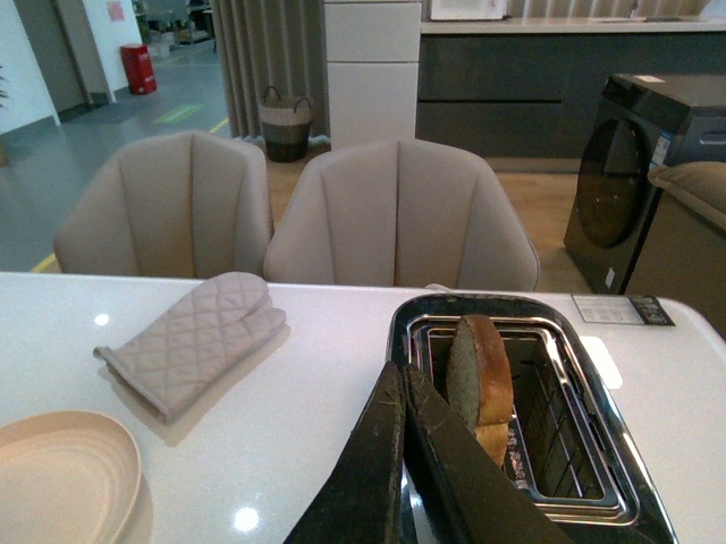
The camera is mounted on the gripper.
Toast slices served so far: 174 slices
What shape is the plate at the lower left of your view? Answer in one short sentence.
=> The plate is round.
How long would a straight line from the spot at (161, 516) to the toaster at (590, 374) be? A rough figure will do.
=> ~41 centimetres
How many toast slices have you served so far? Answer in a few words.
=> 174 slices
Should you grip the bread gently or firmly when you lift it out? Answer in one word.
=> Gently
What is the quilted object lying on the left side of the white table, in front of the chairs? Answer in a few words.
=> A grey oven mitt
